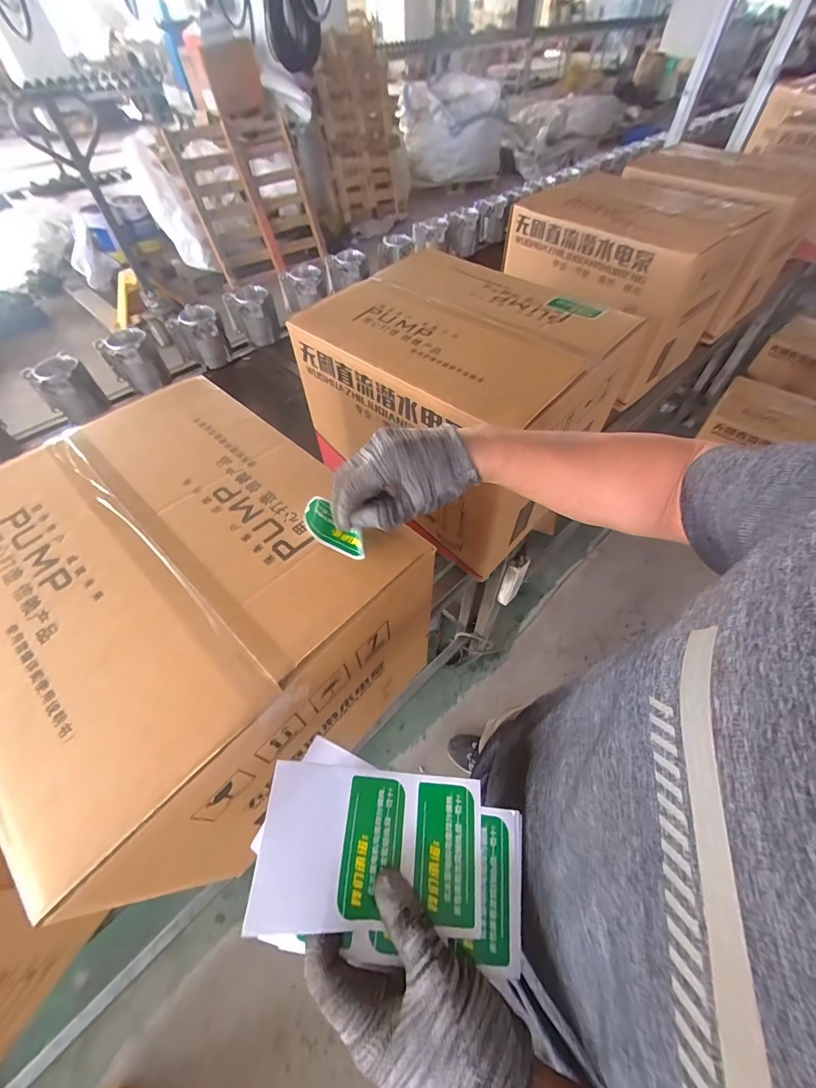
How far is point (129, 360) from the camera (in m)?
1.03
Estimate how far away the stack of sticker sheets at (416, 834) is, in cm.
29.0
